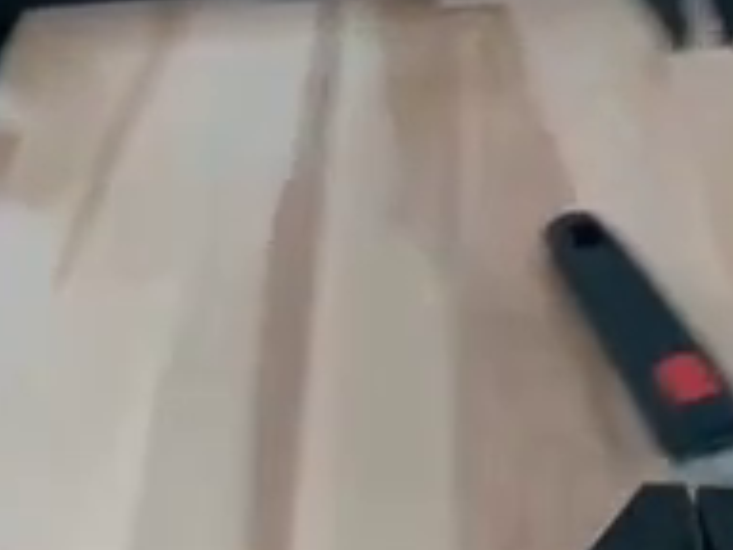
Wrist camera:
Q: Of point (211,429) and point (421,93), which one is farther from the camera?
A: point (421,93)
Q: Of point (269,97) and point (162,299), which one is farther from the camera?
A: point (269,97)
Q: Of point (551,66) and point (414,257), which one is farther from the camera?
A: point (551,66)
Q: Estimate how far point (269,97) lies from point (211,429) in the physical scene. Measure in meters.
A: 0.184
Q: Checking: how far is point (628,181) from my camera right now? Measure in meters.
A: 0.435
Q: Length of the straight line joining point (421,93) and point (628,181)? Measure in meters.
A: 0.103
